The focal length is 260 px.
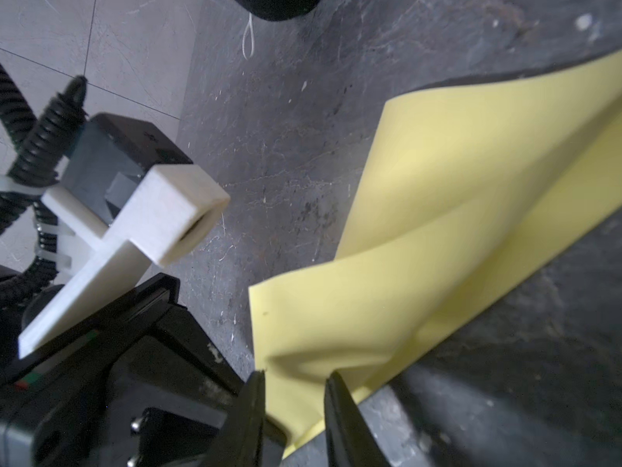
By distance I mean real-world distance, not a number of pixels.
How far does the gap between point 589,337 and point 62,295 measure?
6.21 inches

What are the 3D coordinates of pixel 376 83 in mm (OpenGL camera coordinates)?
(31, 67, -126)

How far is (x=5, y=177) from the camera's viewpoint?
0.09m

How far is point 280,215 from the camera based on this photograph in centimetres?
17.6

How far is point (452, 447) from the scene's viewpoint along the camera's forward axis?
0.271ft

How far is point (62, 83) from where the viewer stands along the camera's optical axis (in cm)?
48.1

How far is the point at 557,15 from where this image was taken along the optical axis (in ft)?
0.26

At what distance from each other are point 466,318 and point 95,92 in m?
0.72

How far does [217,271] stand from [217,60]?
0.947ft

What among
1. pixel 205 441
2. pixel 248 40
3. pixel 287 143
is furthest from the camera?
pixel 248 40

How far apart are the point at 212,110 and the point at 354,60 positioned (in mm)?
272

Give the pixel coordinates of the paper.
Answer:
(442, 202)

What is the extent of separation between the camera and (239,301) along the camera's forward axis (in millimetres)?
206

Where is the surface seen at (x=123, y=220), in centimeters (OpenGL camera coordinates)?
(-6.1, 0.4, -8.1)

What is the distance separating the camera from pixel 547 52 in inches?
3.10

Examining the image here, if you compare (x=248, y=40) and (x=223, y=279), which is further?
(x=248, y=40)

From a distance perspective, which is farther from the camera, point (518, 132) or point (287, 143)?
point (287, 143)

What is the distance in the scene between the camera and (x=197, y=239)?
9.5 centimetres
